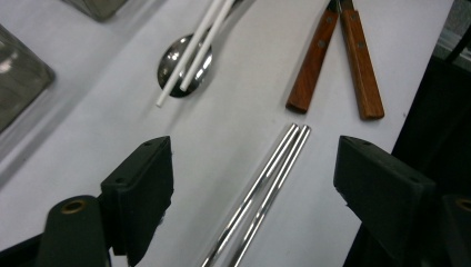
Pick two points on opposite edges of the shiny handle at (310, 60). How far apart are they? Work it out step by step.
Physical size: about 1.5 cm
Edges: (304, 58), (322, 65)
Size in pixels = sqrt((322 - 304)^2 + (65 - 58)^2) = 19 px
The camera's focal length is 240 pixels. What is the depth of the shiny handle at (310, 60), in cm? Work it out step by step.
Depth = focal length * physical size / size in pixels = 240 * 1.5 / 19 = 18.9 cm
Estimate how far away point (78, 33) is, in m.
0.190
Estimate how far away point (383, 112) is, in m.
0.180
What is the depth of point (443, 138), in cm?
24.4
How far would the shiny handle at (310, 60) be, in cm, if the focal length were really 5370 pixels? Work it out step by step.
Depth = focal length * physical size / size in pixels = 5370 * 1.5 / 19 = 423.9 cm
